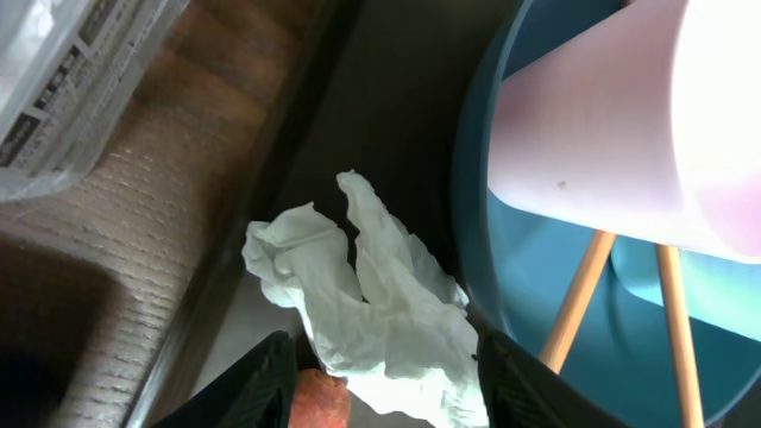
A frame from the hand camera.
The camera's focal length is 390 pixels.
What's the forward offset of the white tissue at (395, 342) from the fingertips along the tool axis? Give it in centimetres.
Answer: 1.2
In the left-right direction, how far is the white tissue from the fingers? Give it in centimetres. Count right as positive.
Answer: 0.4
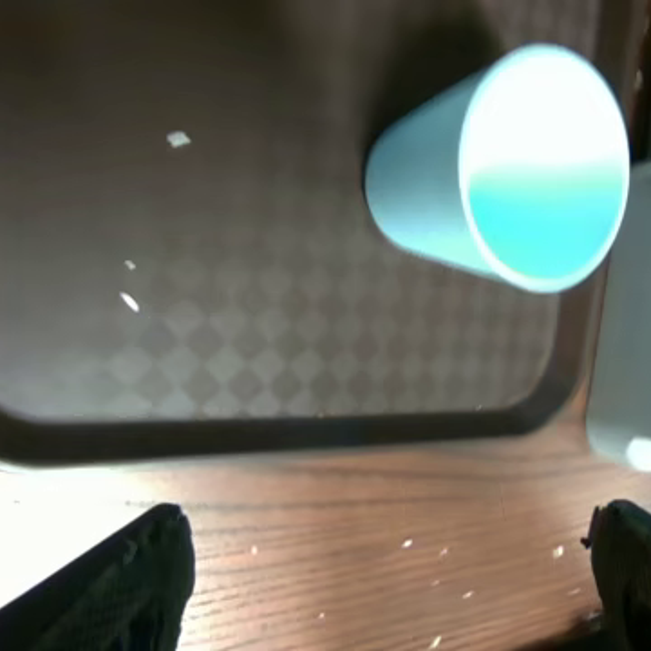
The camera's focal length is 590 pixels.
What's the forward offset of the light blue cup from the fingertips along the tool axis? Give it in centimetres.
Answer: 18.5
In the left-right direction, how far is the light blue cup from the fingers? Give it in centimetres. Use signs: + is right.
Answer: 4.8
